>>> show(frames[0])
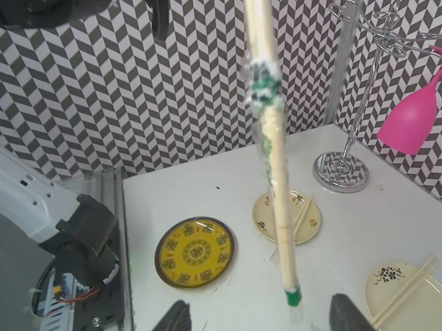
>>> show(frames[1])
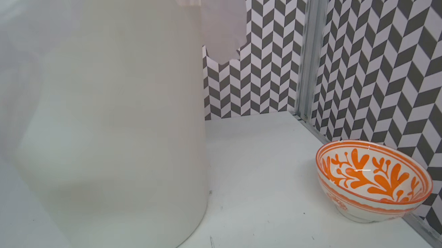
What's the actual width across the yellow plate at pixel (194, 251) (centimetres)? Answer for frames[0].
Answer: 16.4 cm.
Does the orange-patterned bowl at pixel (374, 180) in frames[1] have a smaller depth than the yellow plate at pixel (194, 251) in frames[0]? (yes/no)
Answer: Yes.
